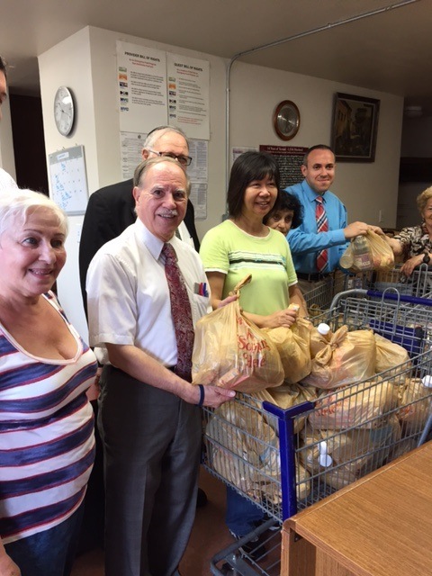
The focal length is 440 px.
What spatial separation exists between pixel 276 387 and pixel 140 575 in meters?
0.77

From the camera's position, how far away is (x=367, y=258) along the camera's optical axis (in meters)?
2.16

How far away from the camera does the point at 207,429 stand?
4.83ft

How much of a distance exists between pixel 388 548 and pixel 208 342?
24.4 inches

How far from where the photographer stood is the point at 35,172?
183 inches

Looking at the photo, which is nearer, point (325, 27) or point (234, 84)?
point (325, 27)

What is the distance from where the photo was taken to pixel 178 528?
1.53 m

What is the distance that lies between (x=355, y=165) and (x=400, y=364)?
3.92m

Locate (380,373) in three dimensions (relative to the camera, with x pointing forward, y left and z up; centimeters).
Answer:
(126, -47, -24)

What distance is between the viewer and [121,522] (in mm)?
1383

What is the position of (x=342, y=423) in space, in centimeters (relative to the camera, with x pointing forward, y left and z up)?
(122, -35, -38)

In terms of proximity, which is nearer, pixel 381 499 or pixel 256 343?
pixel 381 499

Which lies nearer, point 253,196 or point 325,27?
point 253,196

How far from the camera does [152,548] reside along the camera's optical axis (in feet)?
5.11

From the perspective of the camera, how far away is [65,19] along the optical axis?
2639mm

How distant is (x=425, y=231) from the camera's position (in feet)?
8.57

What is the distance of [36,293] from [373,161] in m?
4.73

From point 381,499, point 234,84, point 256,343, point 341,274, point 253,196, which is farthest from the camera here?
point 234,84

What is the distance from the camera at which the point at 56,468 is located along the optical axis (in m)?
1.00

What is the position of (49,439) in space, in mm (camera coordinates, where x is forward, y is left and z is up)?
(981, 371, -337)

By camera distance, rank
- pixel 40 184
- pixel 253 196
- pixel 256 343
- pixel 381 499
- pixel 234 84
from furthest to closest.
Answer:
pixel 40 184, pixel 234 84, pixel 253 196, pixel 256 343, pixel 381 499

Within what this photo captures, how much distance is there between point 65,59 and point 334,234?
2209 millimetres

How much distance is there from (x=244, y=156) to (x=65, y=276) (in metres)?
2.16
